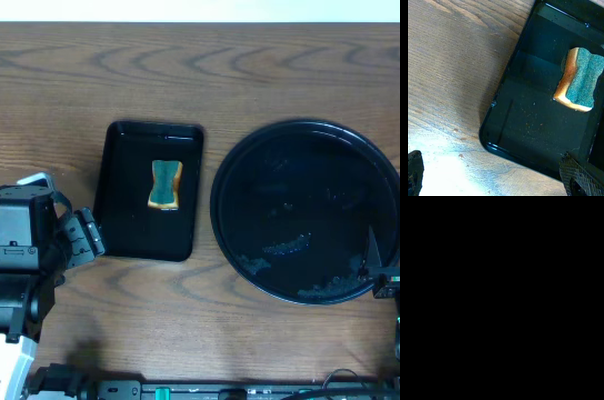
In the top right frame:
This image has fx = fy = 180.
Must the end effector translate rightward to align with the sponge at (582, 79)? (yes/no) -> yes
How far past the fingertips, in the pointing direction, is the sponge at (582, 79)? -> 17.9 centimetres
